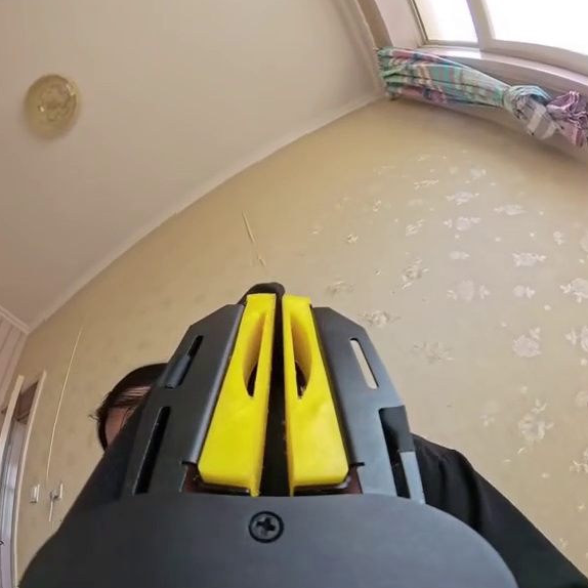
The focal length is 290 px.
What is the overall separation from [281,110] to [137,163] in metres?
1.221

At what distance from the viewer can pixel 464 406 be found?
610 millimetres

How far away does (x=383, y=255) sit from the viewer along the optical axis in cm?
104.8

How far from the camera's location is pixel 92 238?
211.9cm

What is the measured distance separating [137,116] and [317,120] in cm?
144.9

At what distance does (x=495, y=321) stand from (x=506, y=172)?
2.653 ft

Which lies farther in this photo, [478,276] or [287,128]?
[287,128]

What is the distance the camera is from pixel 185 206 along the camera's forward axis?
2282 millimetres

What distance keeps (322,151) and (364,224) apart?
3.205 feet

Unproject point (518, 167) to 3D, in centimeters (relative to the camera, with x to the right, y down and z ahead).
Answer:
(103.7, -58.2, 102.7)

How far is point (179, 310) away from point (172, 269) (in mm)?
412

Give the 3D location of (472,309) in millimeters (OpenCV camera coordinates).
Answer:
(526, 43, 761)

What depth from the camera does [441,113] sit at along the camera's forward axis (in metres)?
1.624

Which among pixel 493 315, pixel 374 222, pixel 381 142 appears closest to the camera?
pixel 493 315

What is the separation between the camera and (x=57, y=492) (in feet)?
2.848

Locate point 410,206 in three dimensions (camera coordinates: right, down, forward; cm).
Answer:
(50.0, -37.5, 115.9)

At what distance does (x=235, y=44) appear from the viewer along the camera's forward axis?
1.659 meters

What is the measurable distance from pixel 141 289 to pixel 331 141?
165.7cm

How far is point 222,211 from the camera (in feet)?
6.176

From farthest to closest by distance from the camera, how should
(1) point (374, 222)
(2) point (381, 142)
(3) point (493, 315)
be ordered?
(2) point (381, 142) > (1) point (374, 222) > (3) point (493, 315)

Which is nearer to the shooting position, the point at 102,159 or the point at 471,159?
the point at 471,159

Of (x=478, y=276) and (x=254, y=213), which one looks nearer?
(x=478, y=276)

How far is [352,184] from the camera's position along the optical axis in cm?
144.9
